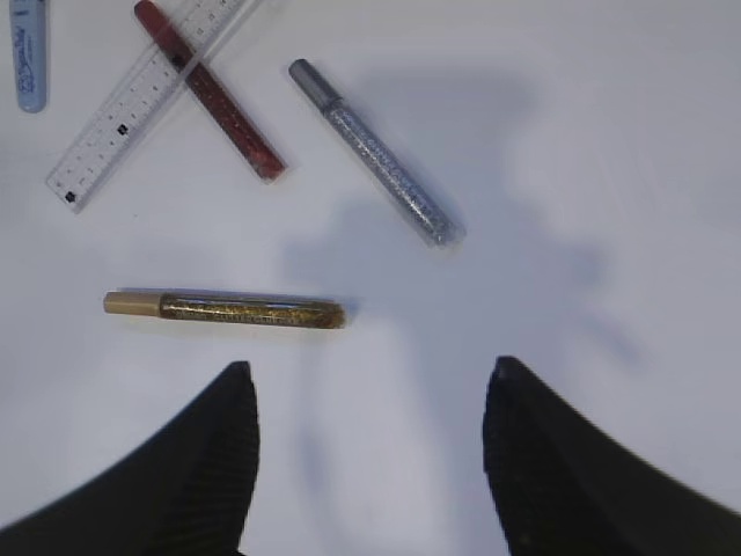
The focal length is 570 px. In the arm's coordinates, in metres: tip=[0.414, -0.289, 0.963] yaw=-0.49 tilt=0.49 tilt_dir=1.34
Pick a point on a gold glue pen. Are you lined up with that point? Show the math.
Gold glue pen: at (246, 309)
Going straight down, the gripper lands at: (406, 320)
Gap right in the image ≈ -0.083 m
Gap up in the image ≈ 0.005 m
Image right, in the arm's axes = (cos(yaw), sin(yaw)) = (cos(-0.49), sin(-0.49)) = (0.882, -0.471)
Image up, in the arm's axes = (-sin(yaw), cos(yaw)) = (0.471, 0.882)
Move = gap right · image right + gap up · image up = -0.083 · (0.882, -0.471) + 0.005 · (0.471, 0.882) = (-0.071, 0.044) m
New position = tip + move = (0.414, -0.289) + (-0.071, 0.044) = (0.343, -0.245) m
Length of the move = √((-0.071)² + 0.044²) = 0.084 m
Lined up (within 0.02 m)? 0.084 ≥ 0.02, so no
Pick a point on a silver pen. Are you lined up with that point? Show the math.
Silver pen: at (438, 231)
Going straight down, the gripper lands at: (406, 320)
Gap right in the image ≈ 0.017 m
Gap up in the image ≈ 0.045 m
Image right, in the arm's axes = (cos(yaw), sin(yaw)) = (cos(-0.49), sin(-0.49)) = (0.882, -0.471)
Image up, in the arm's axes = (-sin(yaw), cos(yaw)) = (0.471, 0.882)
Move = gap right · image right + gap up · image up = 0.017 · (0.882, -0.471) + 0.045 · (0.471, 0.882) = (0.036, 0.032) m
New position = tip + move = (0.414, -0.289) + (0.036, 0.032) = (0.450, -0.257) m
Length of the move = √(0.036² + 0.032²) = 0.048 m
Lined up (within 0.02 m)? 0.048 ≥ 0.02, so no
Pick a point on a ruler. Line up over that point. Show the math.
Ruler: at (119, 124)
Going straight down, the gripper lands at: (406, 320)
Gap right in the image ≈ -0.161 m
Gap up in the image ≈ 0.109 m
Image right, in the arm's axes = (cos(yaw), sin(yaw)) = (cos(-0.49), sin(-0.49)) = (0.882, -0.471)
Image up, in the arm's axes = (-sin(yaw), cos(yaw)) = (0.471, 0.882)
Move = gap right · image right + gap up · image up = -0.161 · (0.882, -0.471) + 0.109 · (0.471, 0.882) = (-0.091, 0.172) m
New position = tip + move = (0.414, -0.289) + (-0.091, 0.172) = (0.323, -0.117) m
Length of the move = √((-0.091)² + 0.172²) = 0.195 m
Lined up before the move (within 0.02 m)? 0.195 ≥ 0.02, so no
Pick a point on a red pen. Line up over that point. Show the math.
Red pen: at (210, 92)
Going straight down, the gripper lands at: (406, 320)
Gap right in the image ≈ -0.107 m
Gap up in the image ≈ 0.124 m
Image right, in the arm's axes = (cos(yaw), sin(yaw)) = (cos(-0.49), sin(-0.49)) = (0.882, -0.471)
Image up, in the arm's axes = (-sin(yaw), cos(yaw)) = (0.471, 0.882)
Move = gap right · image right + gap up · image up = -0.107 · (0.882, -0.471) + 0.124 · (0.471, 0.882) = (-0.036, 0.160) m
New position = tip + move = (0.414, -0.289) + (-0.036, 0.160) = (0.378, -0.129) m
Length of the move = √((-0.036)² + 0.160²) = 0.164 m
Lined up before the move (within 0.02 m)? 0.164 ≥ 0.02, so no
